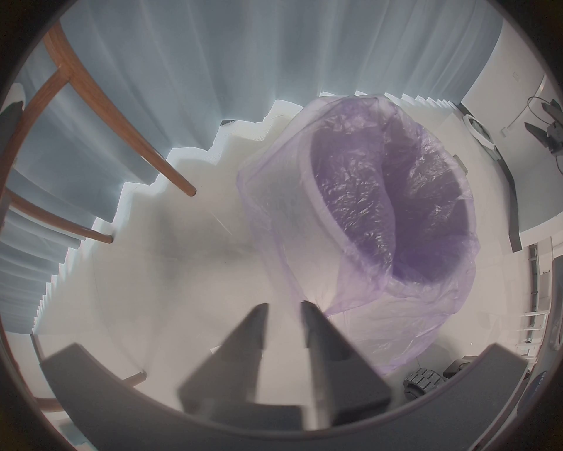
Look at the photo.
viewer distance to the spot at (x=187, y=326): 28.4 cm
distance the spot at (x=237, y=183) to the spot at (x=187, y=326): 38.5 cm
true distance the spot at (x=243, y=211) to the spot at (x=171, y=264): 23.5 cm
